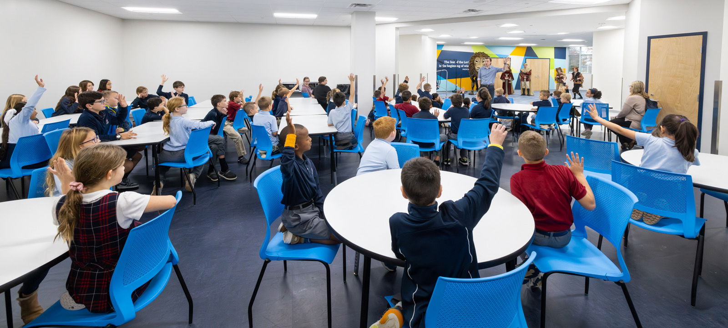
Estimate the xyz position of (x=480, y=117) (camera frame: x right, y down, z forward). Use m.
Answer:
(1.82, -0.73, 6.20)

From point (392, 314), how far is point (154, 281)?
3.89 ft

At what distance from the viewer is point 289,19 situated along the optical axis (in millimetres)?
11383

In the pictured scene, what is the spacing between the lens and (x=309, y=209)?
7.70 feet

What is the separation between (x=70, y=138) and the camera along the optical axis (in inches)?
111

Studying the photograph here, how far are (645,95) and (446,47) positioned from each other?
15717mm

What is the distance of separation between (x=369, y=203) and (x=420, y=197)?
0.72 m

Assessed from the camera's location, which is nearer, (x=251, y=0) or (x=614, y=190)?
(x=614, y=190)

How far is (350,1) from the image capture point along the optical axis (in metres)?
8.37

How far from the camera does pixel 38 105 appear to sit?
8000 mm

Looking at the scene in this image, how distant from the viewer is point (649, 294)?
8.13ft

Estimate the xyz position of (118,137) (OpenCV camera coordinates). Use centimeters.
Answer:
(-265, -29, 428)

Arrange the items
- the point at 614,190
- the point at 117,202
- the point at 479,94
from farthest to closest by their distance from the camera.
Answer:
the point at 479,94 > the point at 614,190 > the point at 117,202

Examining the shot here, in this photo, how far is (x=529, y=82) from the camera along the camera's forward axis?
2173 centimetres

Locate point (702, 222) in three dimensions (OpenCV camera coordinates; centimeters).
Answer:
(211, 36, 247)

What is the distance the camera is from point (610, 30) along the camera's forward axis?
13.8 m

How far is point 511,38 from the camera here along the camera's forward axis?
56.6 feet

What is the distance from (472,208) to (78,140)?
2.79 meters

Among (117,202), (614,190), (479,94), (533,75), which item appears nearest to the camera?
(117,202)

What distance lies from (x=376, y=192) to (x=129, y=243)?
127 centimetres

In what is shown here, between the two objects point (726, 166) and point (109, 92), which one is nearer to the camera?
point (726, 166)

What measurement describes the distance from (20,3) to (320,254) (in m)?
8.75

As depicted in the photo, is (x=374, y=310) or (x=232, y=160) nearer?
(x=374, y=310)
